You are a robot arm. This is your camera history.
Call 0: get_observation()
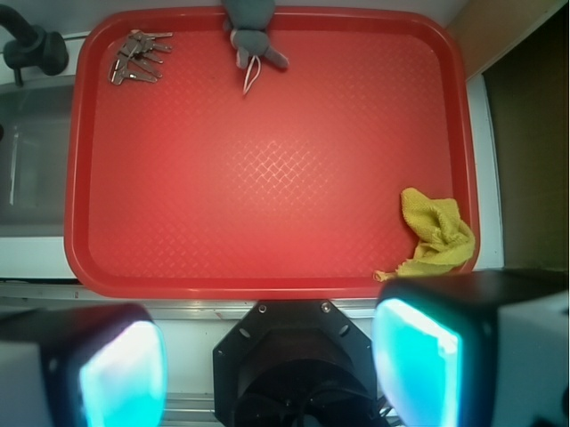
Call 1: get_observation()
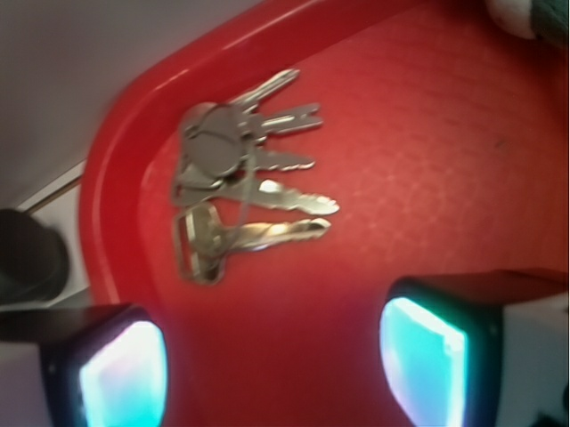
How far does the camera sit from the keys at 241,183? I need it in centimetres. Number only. 10.3
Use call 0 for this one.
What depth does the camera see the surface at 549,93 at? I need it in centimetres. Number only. 23.3
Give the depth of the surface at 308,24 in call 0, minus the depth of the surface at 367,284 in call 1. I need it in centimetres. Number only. 21.0
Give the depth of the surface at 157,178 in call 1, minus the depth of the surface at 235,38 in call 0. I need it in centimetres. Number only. -16.4
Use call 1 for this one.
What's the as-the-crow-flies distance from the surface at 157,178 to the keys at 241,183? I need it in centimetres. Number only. 3.6
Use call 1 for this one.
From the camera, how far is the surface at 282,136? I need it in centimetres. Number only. 10.4
